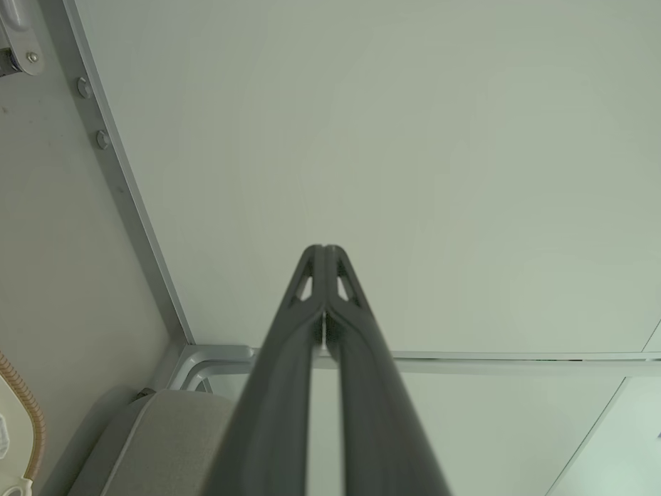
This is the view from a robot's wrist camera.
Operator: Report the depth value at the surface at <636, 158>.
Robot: About 564mm.
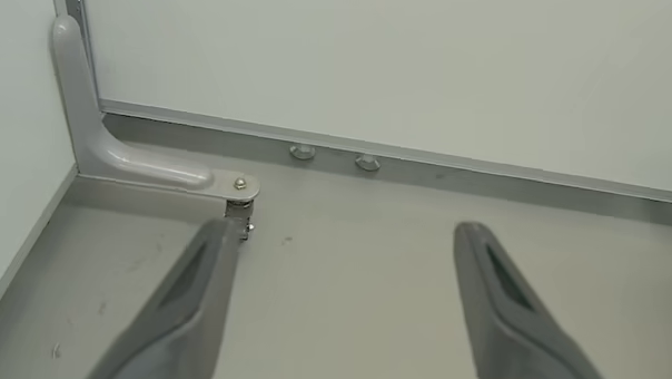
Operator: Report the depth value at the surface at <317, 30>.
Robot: About 639mm.
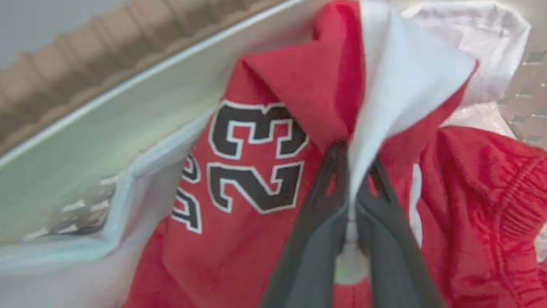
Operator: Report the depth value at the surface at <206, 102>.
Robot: About 98mm.
